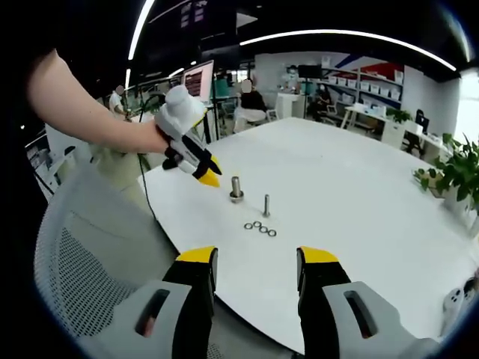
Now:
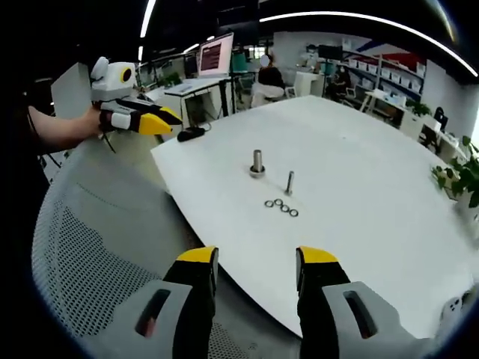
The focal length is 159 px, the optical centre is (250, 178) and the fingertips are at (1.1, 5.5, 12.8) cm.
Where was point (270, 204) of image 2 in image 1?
[249, 226]
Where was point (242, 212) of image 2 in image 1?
[223, 235]
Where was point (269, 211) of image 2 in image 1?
[248, 233]
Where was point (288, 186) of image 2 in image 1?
[265, 208]
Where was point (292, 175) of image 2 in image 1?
[267, 198]
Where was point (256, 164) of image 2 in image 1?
[235, 190]
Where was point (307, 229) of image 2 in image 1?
[286, 247]
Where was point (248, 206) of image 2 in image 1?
[228, 230]
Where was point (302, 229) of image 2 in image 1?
[281, 247]
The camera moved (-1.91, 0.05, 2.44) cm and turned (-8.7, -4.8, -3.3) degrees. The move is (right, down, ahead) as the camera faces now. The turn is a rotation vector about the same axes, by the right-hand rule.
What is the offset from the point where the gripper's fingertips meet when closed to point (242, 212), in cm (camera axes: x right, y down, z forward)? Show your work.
Same point in image 1: (223, 235)
Lens distortion: small
Corrected for the turn = (223, 235) rotated by (8.7, 4.8, 3.3) degrees = (235, 207)
Disparity in x = 235 − 242 = -7 px, too small to triangulate
Depth ≈ 30.2 cm
Right of the camera = (x − centre x) × depth / focal length = (242 − 250) × 30.2 / 159 = -1.5 cm
Down from the camera = (y − centre y) × depth / focal length = (212 − 178) × 30.2 / 159 = 6.5 cm
From the fingertips = (right, down, depth) − fingertips = (-1.5, 6.5, 30.2) − (1.1, 5.5, 12.8) = (-2.6, 1.0, 17.4) cm
If I closed now, would that point be between the fingertips? no
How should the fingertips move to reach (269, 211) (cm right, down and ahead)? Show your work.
Same point in image 1: (248, 233)
Lens distortion: too large to triangulate
Depth ≈ 30.0 cm
Right of the camera = (x − centre x) × depth / focal length = (269 − 250) × 30.0 / 159 = 3.6 cm
Down from the camera = (y − centre y) × depth / focal length = (211 − 178) × 30.0 / 159 = 6.2 cm
From the fingertips = (right, down, depth) − fingertips = (3.6, 6.2, 30.0) − (1.1, 5.5, 12.8) = (2.5, 0.7, 17.2) cm
If I closed now, would that point be between the fingertips? no
